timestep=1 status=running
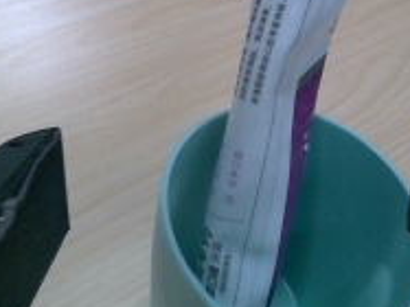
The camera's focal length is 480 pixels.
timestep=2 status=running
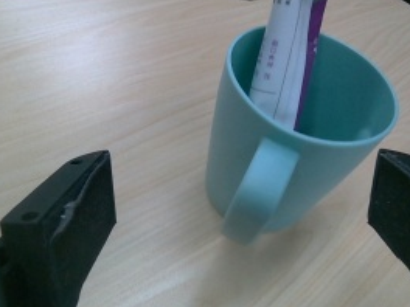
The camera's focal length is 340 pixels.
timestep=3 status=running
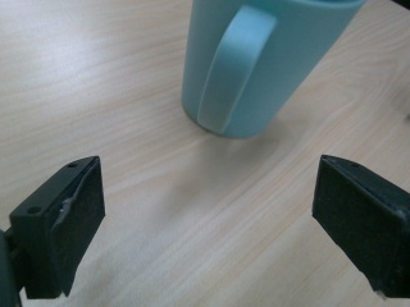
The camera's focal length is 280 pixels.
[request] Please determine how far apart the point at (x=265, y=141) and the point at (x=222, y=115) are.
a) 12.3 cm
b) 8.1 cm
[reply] b
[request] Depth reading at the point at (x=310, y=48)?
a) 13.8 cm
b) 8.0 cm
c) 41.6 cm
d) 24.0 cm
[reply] a
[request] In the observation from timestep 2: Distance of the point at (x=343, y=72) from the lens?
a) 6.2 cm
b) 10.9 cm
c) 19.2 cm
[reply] c
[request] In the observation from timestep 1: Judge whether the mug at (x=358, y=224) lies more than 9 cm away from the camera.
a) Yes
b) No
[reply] a
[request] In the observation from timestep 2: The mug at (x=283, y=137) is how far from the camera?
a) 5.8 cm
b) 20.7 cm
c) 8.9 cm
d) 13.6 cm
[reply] d
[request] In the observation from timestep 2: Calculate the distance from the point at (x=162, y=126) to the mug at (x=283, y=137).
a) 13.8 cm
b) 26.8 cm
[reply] a
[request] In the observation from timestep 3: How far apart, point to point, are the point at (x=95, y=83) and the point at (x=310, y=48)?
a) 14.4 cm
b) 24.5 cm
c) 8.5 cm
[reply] a
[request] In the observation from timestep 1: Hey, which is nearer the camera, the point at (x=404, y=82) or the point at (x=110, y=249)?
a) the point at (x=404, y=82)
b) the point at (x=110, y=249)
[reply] b
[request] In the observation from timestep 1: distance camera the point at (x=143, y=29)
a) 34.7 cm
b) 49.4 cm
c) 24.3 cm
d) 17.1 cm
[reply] a
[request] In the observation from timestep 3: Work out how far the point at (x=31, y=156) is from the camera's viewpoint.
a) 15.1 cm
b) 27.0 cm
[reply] a
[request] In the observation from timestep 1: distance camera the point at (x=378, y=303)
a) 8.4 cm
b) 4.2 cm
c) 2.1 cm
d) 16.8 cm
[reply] d
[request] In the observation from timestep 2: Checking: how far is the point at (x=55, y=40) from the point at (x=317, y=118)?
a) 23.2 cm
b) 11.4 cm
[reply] a
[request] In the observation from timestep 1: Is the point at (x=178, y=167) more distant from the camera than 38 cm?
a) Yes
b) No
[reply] b
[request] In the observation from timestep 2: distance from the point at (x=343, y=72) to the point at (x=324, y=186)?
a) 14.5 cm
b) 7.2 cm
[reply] b
